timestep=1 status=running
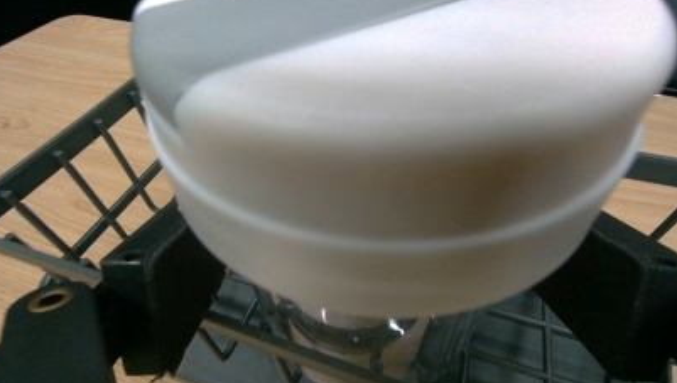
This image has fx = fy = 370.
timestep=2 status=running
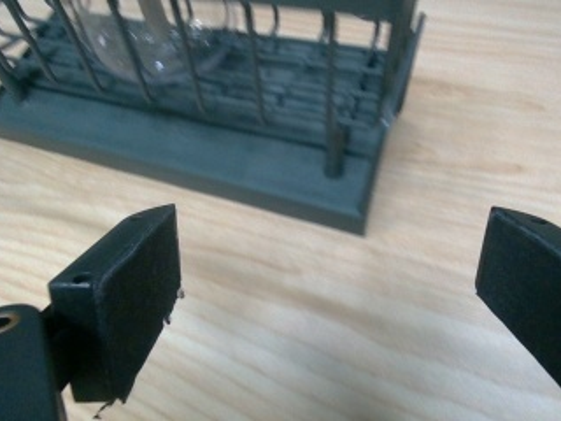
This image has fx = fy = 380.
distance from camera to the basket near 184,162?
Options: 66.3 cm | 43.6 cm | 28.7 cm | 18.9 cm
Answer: 18.9 cm
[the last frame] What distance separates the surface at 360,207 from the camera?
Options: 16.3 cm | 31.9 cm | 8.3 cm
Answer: 16.3 cm
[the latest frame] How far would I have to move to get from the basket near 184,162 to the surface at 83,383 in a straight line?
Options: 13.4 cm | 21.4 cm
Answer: 13.4 cm
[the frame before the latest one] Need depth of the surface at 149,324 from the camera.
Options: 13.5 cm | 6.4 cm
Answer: 6.4 cm
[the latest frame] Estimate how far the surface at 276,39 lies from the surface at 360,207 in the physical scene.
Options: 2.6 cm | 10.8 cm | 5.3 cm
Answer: 10.8 cm
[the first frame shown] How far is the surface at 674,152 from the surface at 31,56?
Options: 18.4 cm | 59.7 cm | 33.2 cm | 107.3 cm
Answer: 59.7 cm
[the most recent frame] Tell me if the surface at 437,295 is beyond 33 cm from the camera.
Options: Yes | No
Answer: No
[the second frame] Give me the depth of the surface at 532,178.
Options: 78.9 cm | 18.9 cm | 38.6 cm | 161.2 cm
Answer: 18.9 cm
